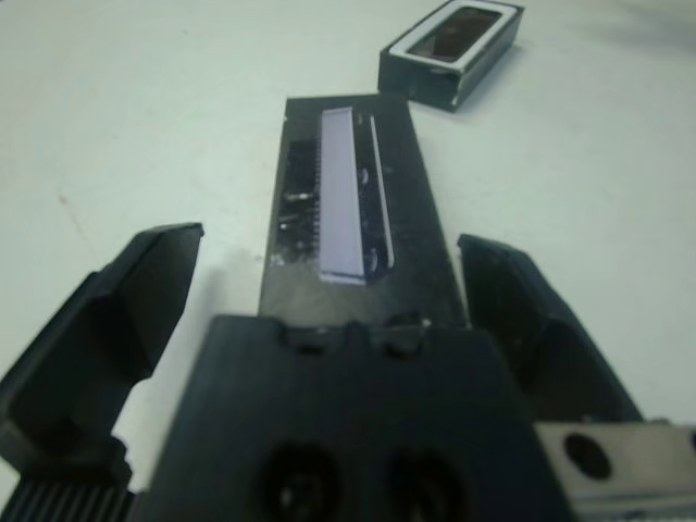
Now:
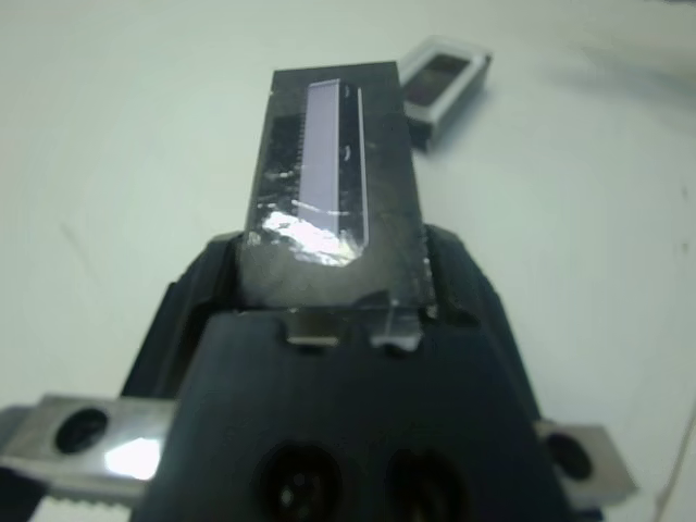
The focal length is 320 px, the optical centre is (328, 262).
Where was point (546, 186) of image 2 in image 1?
[589, 141]
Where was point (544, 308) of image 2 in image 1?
[591, 272]
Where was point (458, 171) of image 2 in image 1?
[488, 127]
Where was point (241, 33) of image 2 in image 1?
[252, 0]
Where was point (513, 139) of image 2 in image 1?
[550, 94]
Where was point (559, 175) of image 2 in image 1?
[604, 130]
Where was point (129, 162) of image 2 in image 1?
[134, 129]
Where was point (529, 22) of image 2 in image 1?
out of view
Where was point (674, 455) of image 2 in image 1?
out of view
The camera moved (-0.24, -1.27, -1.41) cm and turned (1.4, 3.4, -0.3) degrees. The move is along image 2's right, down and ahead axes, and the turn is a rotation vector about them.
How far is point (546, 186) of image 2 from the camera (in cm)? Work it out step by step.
Match in image 1: (589, 141)
Lens distortion: small
Without the rotation = (589, 141) rotated by (-1.4, -3.4, 0.3) degrees = (557, 156)
Parallax in y = 156 − 186 = -30 px
Pixels from centre = 156 − 262 = -106 px
Depth = (focal length × move down − pixels from centre × move ahead) ÷ parallax = (320 × (-1.27) − (-106) × (-1.41)) ÷ (-30) = (-406.4 − 149.46) ÷ (-30) = -555.86 ÷ (-30) = 18.5 cm
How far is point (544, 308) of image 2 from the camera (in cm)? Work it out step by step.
Match in image 1: (591, 272)
Lens distortion: small
Without the rotation = (591, 272) rotated by (-1.4, -3.4, 0.3) degrees = (561, 280)
Parallax in y = 280 − 308 = -28 px
Pixels from centre = 280 − 262 = 18 px
Depth = (focal length × move down − pixels from centre × move ahead) ÷ parallax = (320 × (-1.27) − 18 × (-1.41)) ÷ (-28) = (-406.4 − (-25.38)) ÷ (-28) = -381.02 ÷ (-28) = 13.6 cm
